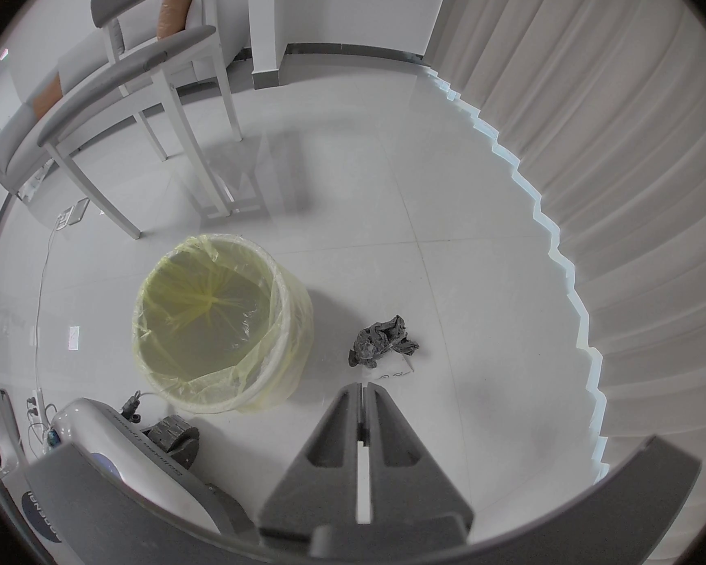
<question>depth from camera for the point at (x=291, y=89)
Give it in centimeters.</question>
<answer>approx. 83.8 cm</answer>
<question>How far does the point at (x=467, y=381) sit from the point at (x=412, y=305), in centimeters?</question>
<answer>approx. 24.1 cm</answer>
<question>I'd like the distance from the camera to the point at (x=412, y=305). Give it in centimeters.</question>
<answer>approx. 51.4 cm</answer>
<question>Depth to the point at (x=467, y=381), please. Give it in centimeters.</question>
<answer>approx. 46.3 cm</answer>
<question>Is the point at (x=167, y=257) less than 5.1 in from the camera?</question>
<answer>nope</answer>
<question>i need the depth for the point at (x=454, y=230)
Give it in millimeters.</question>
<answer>approx. 615 mm</answer>
